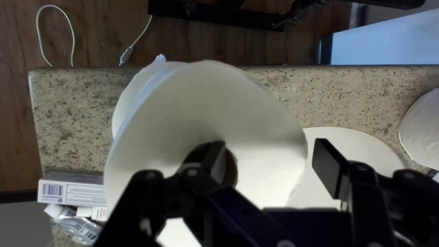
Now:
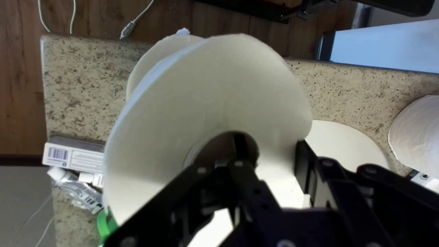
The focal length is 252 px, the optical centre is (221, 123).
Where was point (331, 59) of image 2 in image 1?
[331, 61]
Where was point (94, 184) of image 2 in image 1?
[93, 218]
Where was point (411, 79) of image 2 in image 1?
[415, 73]
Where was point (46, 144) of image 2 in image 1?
[40, 181]
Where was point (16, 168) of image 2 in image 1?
[28, 203]
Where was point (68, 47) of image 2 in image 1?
[55, 80]
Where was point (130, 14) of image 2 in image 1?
[128, 40]
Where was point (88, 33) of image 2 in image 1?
[88, 62]
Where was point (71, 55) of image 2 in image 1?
[59, 88]
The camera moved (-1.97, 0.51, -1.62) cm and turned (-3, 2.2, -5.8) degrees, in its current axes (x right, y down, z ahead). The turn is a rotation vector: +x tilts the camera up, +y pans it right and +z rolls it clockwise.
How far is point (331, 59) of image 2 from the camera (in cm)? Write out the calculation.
In image 1: (331, 61)
Lens distortion: small
With the camera's turn undone = (331, 61) rotated by (3, -2.2, 5.8) degrees = (327, 59)
Disparity in x = 327 - 331 = -4 px, too small to triangulate
Depth by eye ≈ 117.6 cm
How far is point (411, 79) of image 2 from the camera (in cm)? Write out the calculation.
In image 1: (415, 73)
Lens distortion: small
With the camera's turn undone = (415, 73) rotated by (3, -2.2, 5.8) degrees = (406, 80)
Disparity in x = 406 - 411 = -5 px, too small to triangulate
Depth by eye ≈ 44.6 cm
